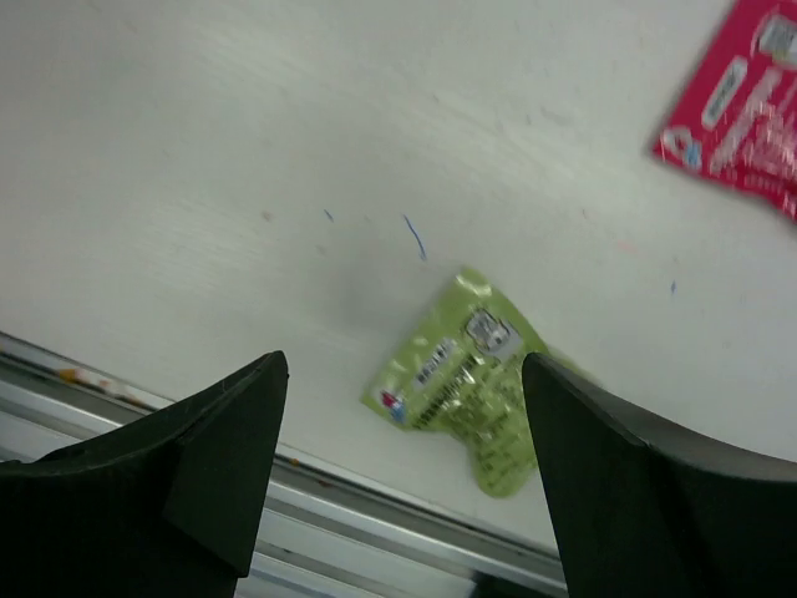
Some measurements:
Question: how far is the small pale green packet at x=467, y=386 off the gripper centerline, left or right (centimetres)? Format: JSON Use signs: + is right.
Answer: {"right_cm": 3.3}

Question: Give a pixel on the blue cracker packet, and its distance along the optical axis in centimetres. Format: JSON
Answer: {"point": null, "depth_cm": null}

